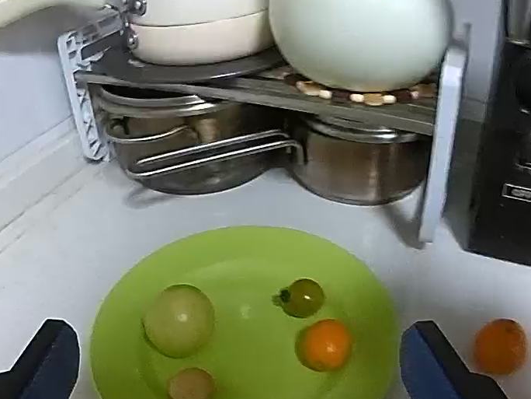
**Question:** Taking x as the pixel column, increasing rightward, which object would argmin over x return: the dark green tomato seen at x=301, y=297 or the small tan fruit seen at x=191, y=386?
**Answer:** the small tan fruit

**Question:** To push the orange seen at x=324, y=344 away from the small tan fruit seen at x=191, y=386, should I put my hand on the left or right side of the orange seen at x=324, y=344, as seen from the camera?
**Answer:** left

